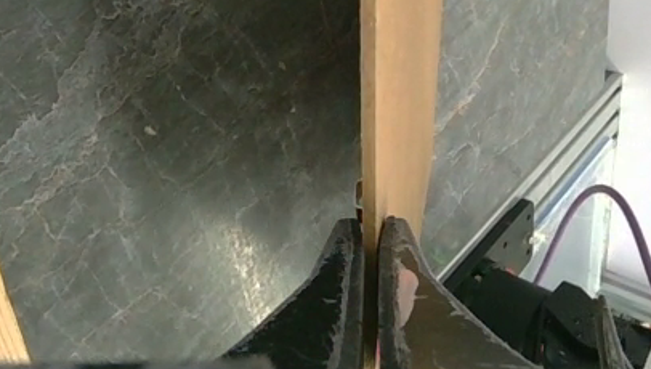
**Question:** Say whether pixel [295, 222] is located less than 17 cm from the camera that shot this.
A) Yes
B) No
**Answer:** B

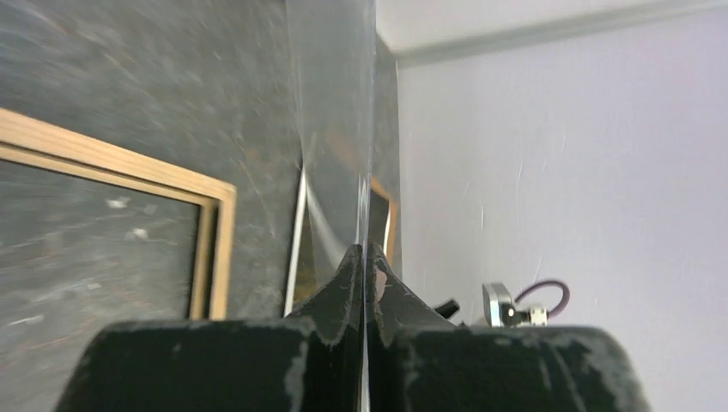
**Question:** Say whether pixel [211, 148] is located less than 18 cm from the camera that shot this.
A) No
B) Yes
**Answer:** A

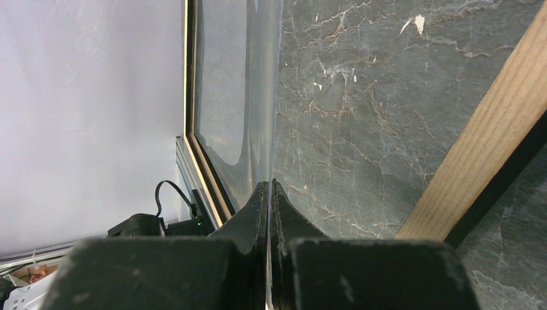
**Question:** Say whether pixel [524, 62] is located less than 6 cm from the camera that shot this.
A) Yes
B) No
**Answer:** B

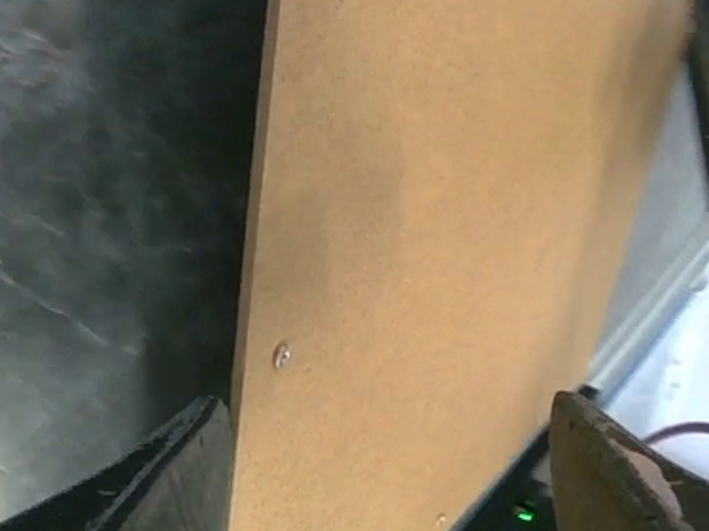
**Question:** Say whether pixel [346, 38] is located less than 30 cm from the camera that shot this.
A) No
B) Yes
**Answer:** B

